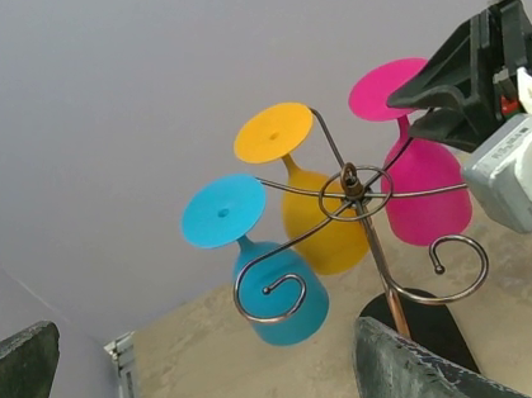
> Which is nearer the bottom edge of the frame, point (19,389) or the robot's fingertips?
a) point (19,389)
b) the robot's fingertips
a
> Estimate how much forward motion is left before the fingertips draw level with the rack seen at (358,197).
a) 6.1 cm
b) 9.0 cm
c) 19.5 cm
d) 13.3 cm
c
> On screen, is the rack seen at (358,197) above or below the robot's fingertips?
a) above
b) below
a
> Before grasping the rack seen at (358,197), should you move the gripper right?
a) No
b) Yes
b
